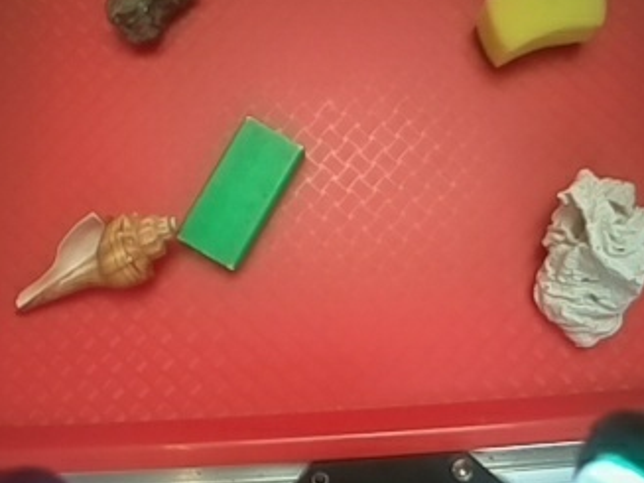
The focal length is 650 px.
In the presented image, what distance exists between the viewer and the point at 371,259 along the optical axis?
0.956 feet

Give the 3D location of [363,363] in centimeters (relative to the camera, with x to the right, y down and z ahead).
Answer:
(1.8, 5.4, 28.6)

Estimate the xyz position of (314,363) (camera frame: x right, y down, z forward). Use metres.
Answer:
(-0.004, 0.054, 0.287)

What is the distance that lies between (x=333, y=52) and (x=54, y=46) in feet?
0.428

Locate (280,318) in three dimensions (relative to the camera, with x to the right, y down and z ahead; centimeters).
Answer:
(-1.9, 3.4, 28.9)

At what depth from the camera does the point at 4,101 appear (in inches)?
11.96

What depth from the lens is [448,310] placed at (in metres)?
0.288

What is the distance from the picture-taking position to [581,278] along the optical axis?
0.913 feet

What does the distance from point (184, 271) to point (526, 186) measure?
0.159 meters

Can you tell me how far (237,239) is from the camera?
284 millimetres

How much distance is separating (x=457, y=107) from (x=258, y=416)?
166 mm

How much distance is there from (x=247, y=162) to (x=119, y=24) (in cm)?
8.5

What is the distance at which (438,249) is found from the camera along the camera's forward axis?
29.1 centimetres

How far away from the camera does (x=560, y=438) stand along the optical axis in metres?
0.269

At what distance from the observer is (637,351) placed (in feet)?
0.929

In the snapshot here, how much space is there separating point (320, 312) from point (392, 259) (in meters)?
0.040

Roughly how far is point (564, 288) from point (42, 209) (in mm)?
236

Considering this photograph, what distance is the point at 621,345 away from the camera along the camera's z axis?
284 mm
